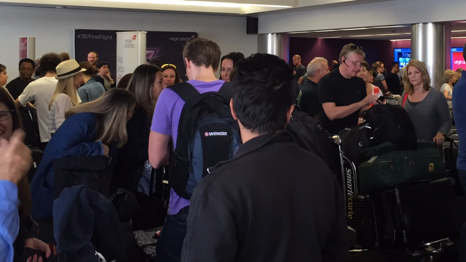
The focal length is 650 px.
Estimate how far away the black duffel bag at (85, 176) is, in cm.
320.5
